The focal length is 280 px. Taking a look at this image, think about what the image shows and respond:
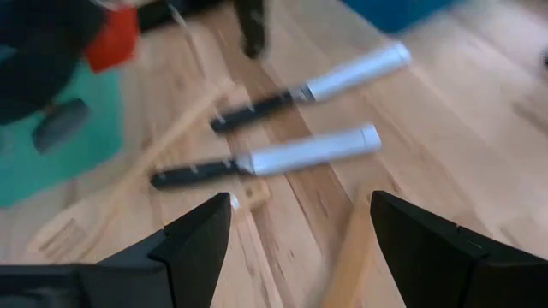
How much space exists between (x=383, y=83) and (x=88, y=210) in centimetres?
35.6

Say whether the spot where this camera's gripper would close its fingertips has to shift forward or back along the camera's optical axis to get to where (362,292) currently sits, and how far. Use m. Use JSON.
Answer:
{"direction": "forward", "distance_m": 0.098}

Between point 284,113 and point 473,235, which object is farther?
point 284,113

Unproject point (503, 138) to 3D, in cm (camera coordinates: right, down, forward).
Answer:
(20.3, -1.4, 24.8)

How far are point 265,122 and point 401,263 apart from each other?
0.25m

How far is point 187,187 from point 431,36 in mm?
337

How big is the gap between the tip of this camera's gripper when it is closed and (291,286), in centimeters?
14.3

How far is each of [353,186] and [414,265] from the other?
17.9cm

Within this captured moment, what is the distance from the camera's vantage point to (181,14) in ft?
1.56

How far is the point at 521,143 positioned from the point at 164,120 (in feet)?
1.25

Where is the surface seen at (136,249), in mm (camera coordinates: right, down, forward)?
(-33, 22, 63)

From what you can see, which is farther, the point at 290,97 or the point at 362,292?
the point at 290,97

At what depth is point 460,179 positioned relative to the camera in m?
0.24

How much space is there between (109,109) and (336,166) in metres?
0.29

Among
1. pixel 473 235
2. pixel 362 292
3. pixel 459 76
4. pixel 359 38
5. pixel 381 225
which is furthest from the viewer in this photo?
pixel 359 38

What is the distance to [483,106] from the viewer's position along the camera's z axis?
269mm

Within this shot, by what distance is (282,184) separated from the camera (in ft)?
0.89

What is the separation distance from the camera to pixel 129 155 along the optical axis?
1.107 ft

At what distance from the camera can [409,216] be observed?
0.269 ft

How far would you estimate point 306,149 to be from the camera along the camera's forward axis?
0.28 m

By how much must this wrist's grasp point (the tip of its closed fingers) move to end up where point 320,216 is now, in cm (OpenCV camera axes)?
(2.6, 3.8, 13.7)

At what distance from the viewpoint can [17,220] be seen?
0.32 m

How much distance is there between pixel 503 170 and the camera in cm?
23.3

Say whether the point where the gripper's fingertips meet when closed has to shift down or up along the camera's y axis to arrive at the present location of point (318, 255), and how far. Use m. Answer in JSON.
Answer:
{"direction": "down", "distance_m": 0.066}

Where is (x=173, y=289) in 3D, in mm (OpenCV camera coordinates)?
(-23, 30, 60)

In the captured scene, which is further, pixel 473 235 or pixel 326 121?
pixel 326 121

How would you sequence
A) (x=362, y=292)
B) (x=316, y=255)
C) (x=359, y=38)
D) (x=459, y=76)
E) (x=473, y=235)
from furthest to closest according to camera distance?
1. (x=359, y=38)
2. (x=459, y=76)
3. (x=316, y=255)
4. (x=362, y=292)
5. (x=473, y=235)
